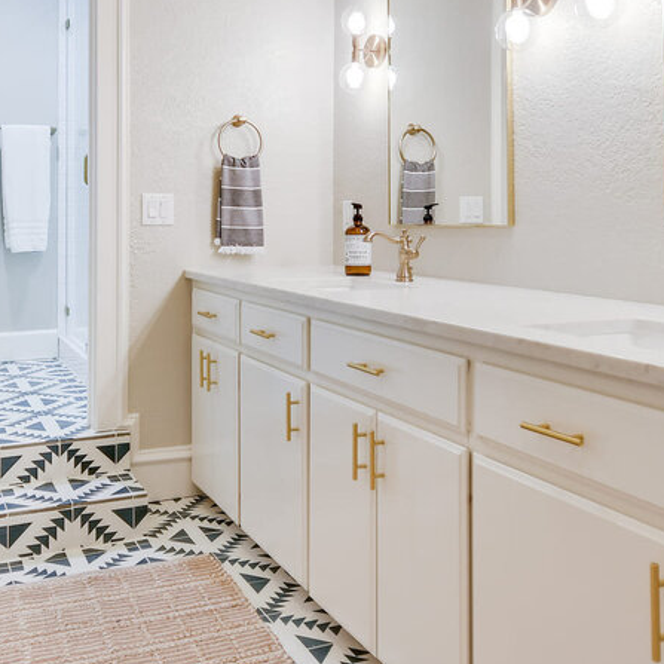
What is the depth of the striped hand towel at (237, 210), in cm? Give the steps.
Edge pixels: (240, 156), (239, 253)
Real size: about 36.0 cm
Apparent size = sqrt((240 - 239)^2 + (253 - 156)^2) = 97 px
Focal length: about 830 px
Depth = focal length * real size / apparent size = 830 * 36.0 / 97 = 308.0 cm
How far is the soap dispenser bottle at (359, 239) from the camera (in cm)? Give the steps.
Edge pixels: (358, 203), (357, 276)
Real size: about 24.9 cm
Apparent size = sqrt((358 - 357)^2 + (276 - 203)^2) = 73 px
Depth = focal length * real size / apparent size = 830 * 24.9 / 73 = 283.1 cm
